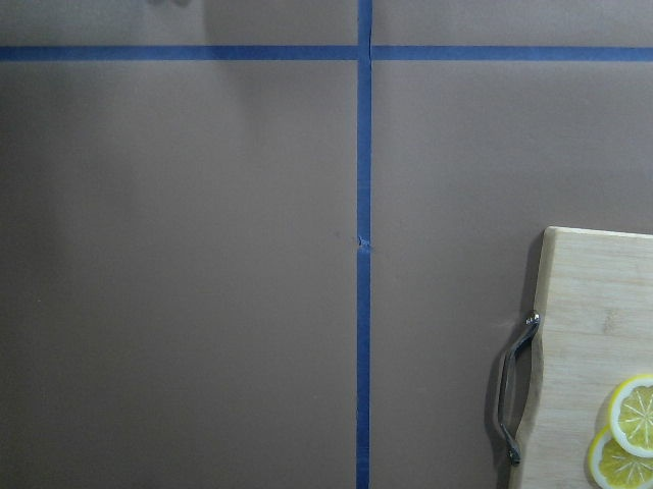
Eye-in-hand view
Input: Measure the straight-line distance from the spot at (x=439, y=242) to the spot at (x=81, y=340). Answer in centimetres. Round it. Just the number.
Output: 28
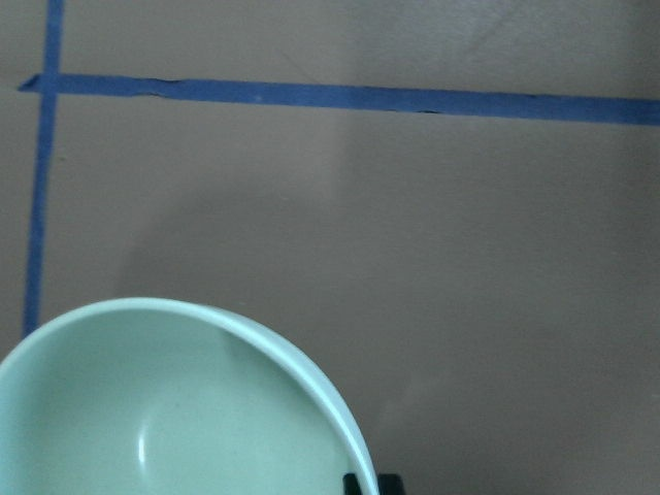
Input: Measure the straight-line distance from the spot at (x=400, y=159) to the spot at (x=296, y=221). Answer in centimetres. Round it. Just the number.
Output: 5
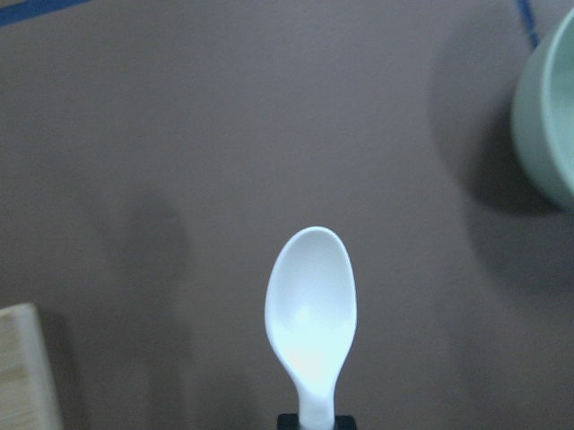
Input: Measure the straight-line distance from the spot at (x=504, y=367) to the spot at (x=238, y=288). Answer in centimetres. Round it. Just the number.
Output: 19
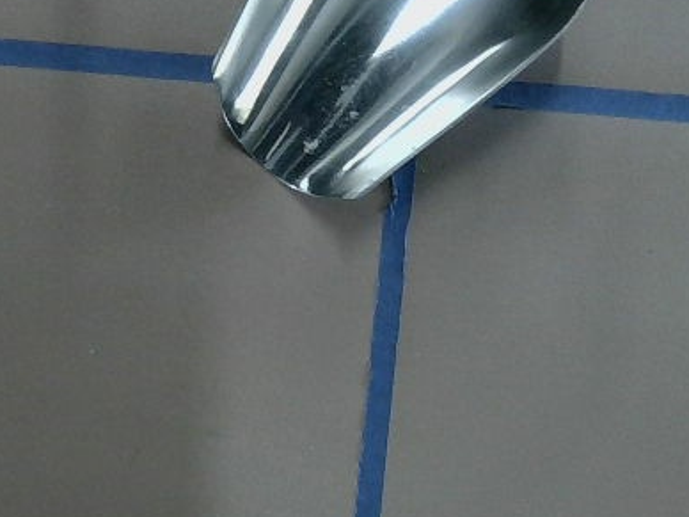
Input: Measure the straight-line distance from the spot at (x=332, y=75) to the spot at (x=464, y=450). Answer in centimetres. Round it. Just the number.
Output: 15
